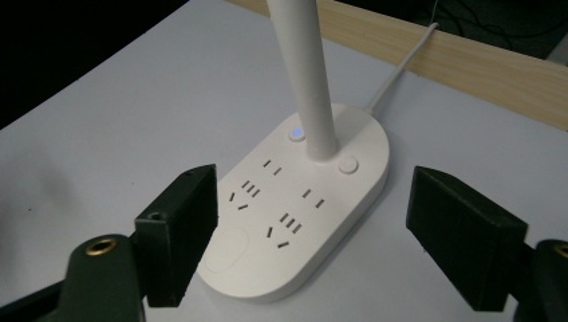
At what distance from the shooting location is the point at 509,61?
0.291 metres

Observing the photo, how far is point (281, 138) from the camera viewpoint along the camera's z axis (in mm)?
246

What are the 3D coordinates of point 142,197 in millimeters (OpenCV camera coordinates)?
(-140, 37, 288)

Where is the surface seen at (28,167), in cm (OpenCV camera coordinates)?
(-31.6, 0.8, 35.8)

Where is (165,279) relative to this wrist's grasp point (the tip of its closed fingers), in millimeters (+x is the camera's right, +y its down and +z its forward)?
(-37, 22, -44)

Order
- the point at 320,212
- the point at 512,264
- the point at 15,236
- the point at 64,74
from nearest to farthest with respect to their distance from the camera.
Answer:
the point at 512,264 < the point at 320,212 < the point at 15,236 < the point at 64,74

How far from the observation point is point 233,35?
1.316 feet

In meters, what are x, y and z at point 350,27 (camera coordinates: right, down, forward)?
(0.088, -0.175, 0.382)

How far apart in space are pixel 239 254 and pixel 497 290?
0.159 metres

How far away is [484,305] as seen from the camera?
0.070 metres

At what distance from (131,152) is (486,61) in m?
0.393

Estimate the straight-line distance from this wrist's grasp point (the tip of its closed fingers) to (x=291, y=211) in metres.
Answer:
0.101

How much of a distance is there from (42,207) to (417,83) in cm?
41.4

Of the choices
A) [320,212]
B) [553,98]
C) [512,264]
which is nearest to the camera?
[512,264]

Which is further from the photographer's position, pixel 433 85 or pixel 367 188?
pixel 433 85

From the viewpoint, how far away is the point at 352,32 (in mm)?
374

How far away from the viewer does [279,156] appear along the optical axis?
237 millimetres

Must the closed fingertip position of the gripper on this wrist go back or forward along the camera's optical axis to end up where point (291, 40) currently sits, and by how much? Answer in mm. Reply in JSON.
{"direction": "forward", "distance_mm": 29}

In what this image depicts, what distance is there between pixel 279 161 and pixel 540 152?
198 millimetres

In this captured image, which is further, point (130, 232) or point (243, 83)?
point (243, 83)

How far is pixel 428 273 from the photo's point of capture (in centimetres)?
19.3

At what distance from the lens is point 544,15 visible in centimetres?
119.0

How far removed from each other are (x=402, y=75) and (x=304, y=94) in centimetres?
16.8

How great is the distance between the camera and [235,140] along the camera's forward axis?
0.298 m

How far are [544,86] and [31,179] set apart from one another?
555 mm

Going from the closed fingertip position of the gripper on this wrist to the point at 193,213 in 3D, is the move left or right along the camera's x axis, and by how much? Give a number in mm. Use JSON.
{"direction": "left", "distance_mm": 33}

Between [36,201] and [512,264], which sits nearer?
[512,264]
